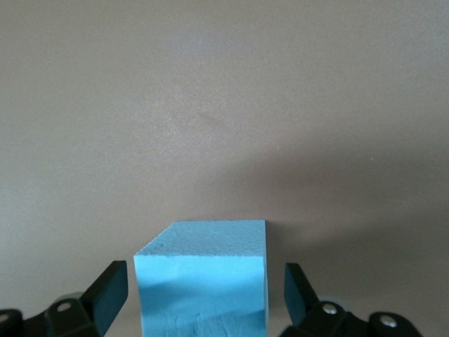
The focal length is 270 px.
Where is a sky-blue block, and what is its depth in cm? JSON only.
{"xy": [201, 270], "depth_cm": 11.8}
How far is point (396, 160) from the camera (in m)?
0.159
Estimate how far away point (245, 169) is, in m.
0.172
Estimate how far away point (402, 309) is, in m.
0.165
